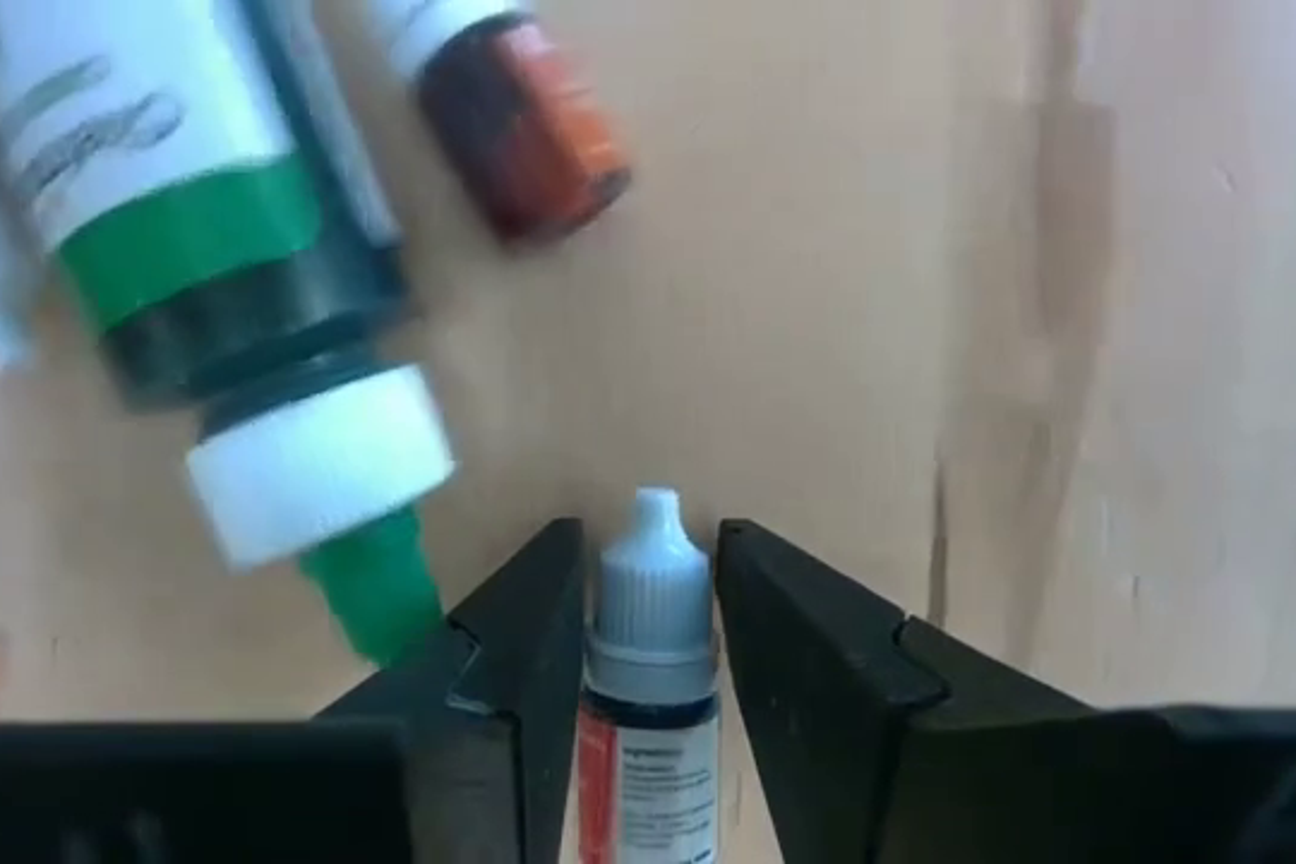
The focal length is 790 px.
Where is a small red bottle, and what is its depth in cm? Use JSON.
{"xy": [514, 118], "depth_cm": 8.7}
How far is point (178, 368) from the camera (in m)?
0.074
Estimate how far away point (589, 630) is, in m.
0.101
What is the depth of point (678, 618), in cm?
9.6
